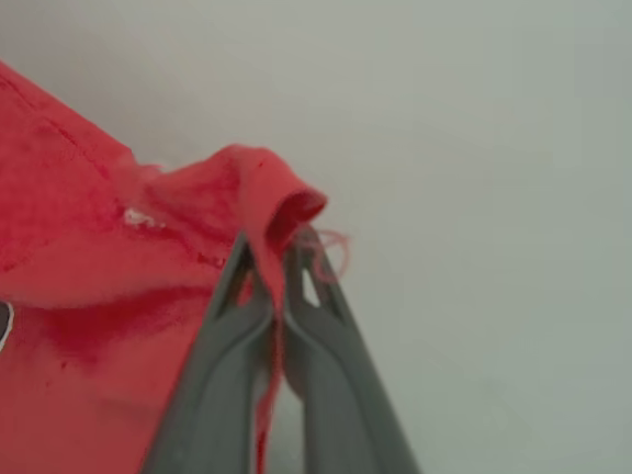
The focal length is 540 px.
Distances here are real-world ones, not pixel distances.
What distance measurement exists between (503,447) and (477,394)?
0.056 m

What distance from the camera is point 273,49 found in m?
0.289

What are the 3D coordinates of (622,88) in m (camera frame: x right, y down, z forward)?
(0.145, -0.071, 0.260)

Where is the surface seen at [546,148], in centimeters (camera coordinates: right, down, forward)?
(11.9, -4.6, 28.5)

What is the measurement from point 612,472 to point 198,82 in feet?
1.276

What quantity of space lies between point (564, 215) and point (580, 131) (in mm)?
49

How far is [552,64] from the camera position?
0.261 meters

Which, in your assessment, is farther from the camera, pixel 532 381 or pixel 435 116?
pixel 532 381

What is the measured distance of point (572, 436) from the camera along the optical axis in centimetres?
38.9

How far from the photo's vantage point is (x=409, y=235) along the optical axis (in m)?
0.332

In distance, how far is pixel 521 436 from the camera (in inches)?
15.81

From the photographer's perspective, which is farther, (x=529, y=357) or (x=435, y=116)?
(x=529, y=357)

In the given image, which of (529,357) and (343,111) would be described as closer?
(343,111)

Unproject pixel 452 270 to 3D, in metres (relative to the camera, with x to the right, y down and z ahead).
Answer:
(0.083, 0.020, 0.339)

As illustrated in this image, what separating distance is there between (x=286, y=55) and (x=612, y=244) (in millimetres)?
206

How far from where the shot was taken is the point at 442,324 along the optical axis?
36.3cm

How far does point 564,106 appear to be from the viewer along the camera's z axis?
0.271 m

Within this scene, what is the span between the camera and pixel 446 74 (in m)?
0.275

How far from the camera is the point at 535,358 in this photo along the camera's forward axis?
1.181ft

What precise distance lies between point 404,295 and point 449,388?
0.282ft

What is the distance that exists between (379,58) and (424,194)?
0.272ft
